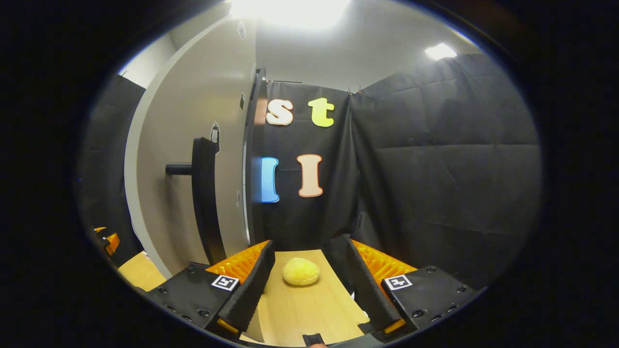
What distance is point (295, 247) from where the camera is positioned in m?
0.955

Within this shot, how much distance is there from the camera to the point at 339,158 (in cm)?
105.9

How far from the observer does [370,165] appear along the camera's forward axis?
888 mm

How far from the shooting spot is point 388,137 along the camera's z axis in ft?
2.435

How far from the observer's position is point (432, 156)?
506 mm

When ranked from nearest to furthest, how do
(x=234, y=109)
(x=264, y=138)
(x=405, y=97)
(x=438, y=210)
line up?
(x=234, y=109) → (x=438, y=210) → (x=405, y=97) → (x=264, y=138)

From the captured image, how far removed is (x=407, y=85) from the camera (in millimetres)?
591

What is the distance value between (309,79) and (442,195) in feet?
4.372

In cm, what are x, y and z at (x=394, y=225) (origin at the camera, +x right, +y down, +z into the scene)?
(43.5, 28.3, 68.0)

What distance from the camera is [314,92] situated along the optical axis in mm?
1069

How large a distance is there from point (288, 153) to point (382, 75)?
1.479m

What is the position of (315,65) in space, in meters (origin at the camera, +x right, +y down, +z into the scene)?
(0.043, -1.192, 1.088)

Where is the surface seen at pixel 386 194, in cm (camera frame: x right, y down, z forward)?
(41.1, 10.5, 75.6)

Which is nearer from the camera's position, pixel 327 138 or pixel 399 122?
pixel 399 122

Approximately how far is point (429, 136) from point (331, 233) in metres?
0.914

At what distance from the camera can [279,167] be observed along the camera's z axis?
3.143ft

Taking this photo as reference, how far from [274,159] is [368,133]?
61.6cm

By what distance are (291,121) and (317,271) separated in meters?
1.013

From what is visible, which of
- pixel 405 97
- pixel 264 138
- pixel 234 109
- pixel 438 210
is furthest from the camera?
pixel 264 138

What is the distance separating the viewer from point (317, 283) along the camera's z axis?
0.516 meters

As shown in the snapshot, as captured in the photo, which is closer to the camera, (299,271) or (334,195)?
(299,271)

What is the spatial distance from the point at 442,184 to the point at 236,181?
72.1 cm

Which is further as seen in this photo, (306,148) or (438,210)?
(306,148)
